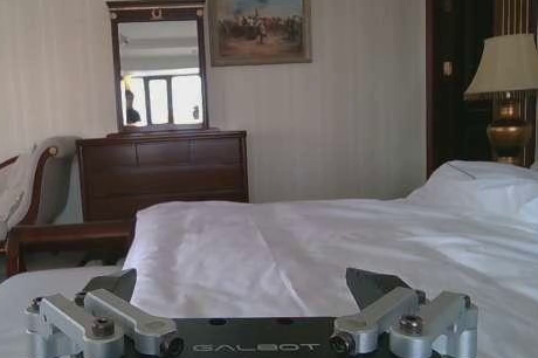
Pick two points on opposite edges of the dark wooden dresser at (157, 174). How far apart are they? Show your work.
Actual span ≈ 113.3 cm
Edge pixels: (81, 179), (246, 170)
Span in the image = √((246 - 81)² + (179 - 170)²) = 165 px
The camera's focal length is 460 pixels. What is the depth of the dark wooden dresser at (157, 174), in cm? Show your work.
Distance = focal length · actual span / span in the image = 460 · 113.3 / 165 = 315.9 cm
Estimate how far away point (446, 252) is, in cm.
101.1
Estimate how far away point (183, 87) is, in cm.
357.4
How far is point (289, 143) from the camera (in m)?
3.73
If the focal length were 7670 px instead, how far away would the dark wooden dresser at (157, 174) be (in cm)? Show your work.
Distance = focal length · actual span / span in the image = 7670 · 113.3 / 165 = 5266.7 cm
